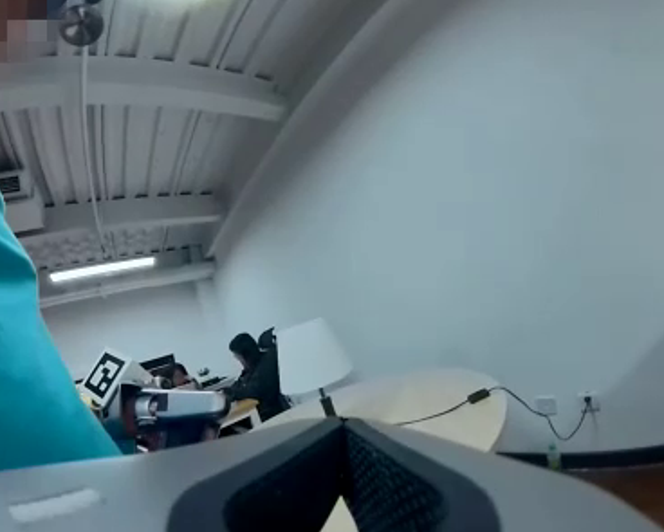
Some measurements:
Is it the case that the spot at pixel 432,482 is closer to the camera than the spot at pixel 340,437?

yep

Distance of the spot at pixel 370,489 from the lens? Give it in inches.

3.0 in

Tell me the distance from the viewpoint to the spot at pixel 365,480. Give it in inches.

3.1 in

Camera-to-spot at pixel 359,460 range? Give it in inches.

3.3 in

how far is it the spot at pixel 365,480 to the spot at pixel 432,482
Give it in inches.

1.5 in

